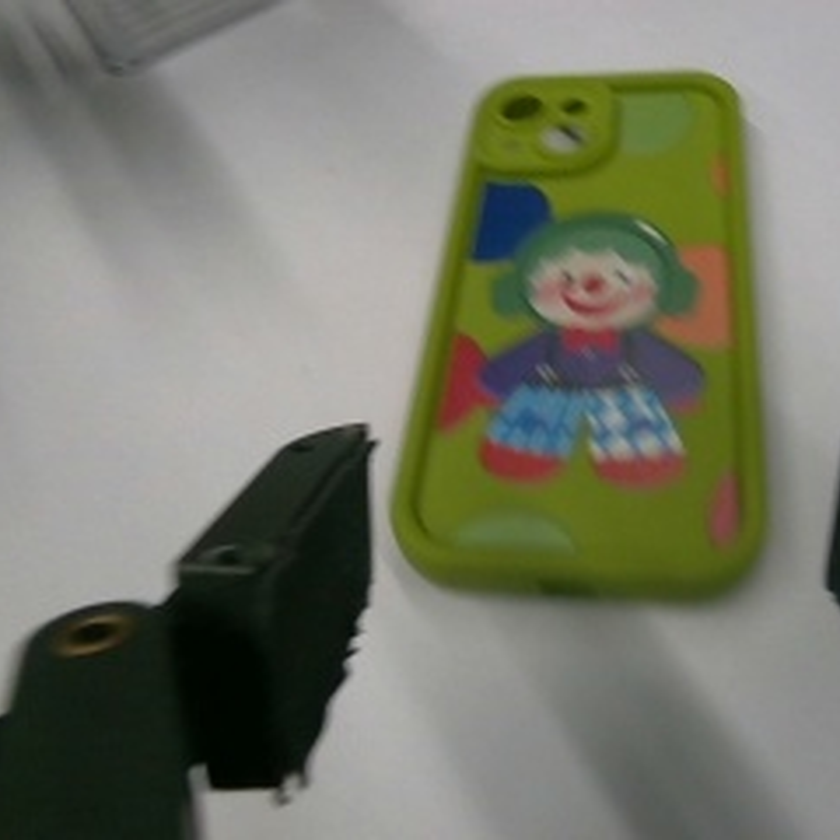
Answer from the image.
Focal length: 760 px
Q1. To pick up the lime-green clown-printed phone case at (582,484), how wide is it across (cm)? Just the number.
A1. 7.4

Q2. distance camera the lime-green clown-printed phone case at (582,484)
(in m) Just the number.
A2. 0.154

